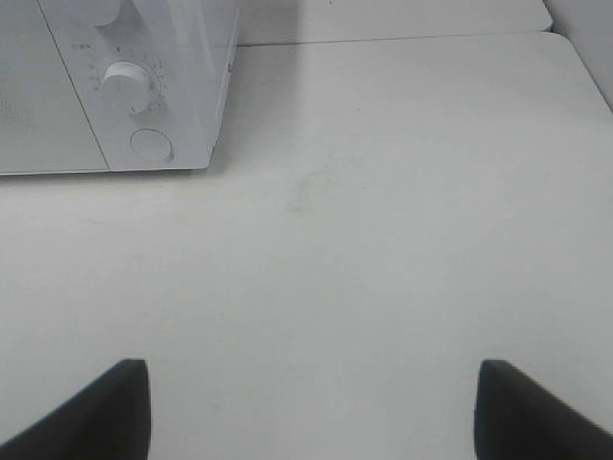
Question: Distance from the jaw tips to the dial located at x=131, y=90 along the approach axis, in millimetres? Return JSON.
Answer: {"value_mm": 358}

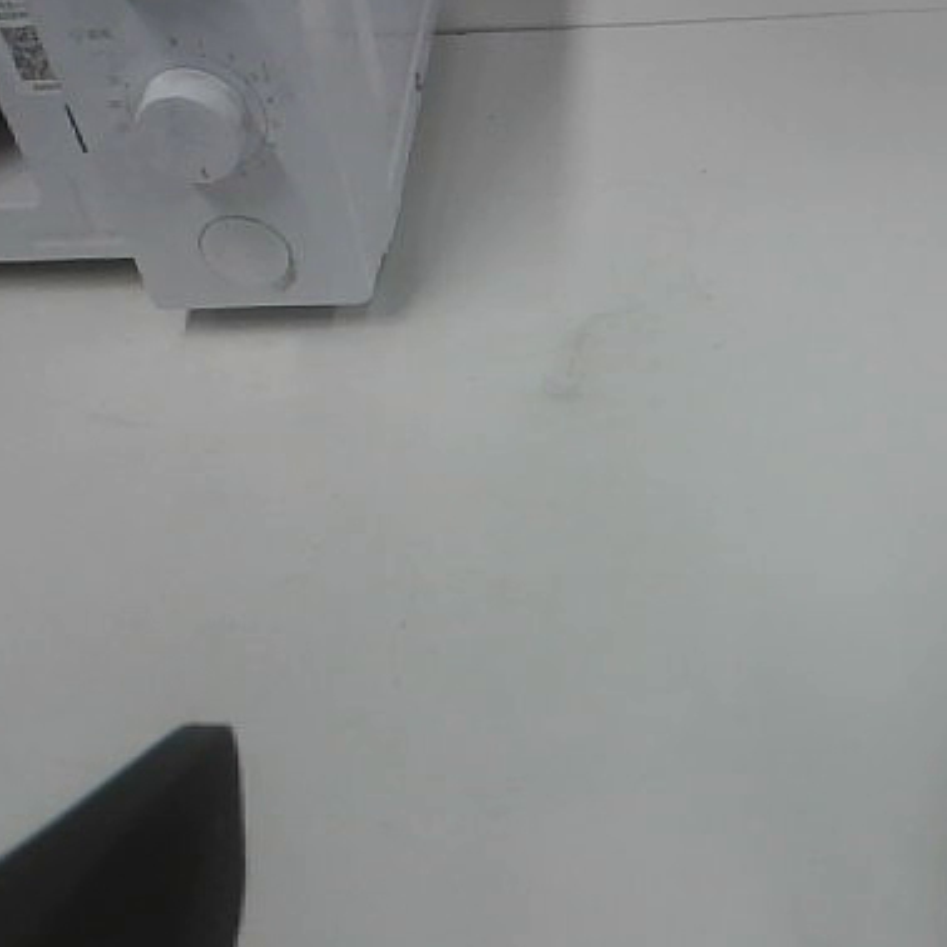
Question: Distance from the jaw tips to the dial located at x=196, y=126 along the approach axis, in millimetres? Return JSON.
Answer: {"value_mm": 358}

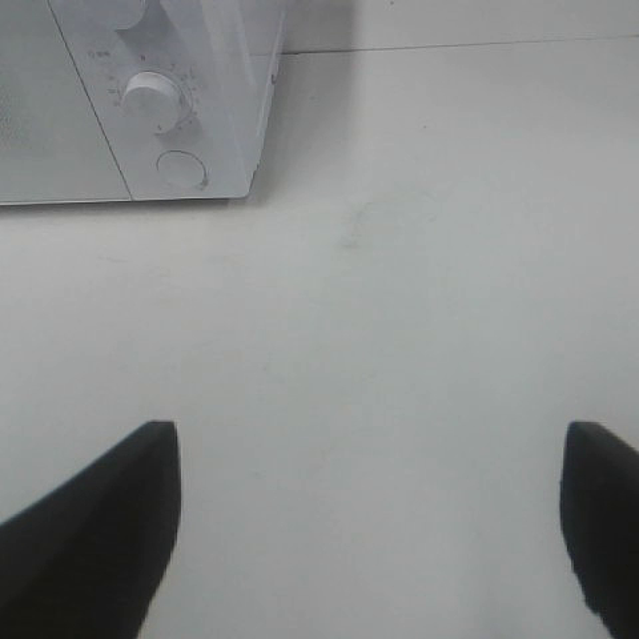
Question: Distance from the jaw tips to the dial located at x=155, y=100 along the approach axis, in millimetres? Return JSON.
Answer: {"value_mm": 357}

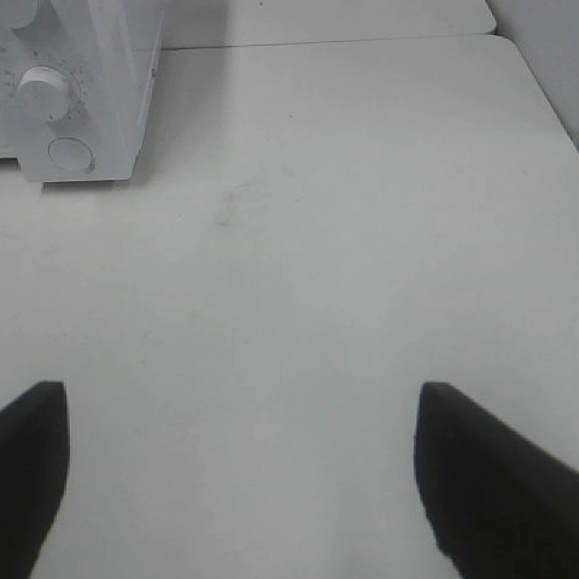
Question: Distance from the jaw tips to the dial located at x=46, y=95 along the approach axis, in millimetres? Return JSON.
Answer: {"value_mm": 358}

